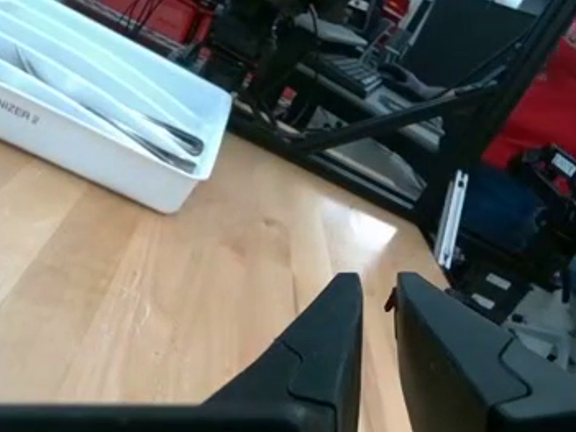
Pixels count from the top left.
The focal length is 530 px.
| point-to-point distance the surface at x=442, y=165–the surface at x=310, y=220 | 303 millimetres. |
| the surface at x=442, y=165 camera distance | 782 millimetres. |
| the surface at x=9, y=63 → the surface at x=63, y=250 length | 230 millimetres. |
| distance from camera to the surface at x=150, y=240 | 397 millimetres. |
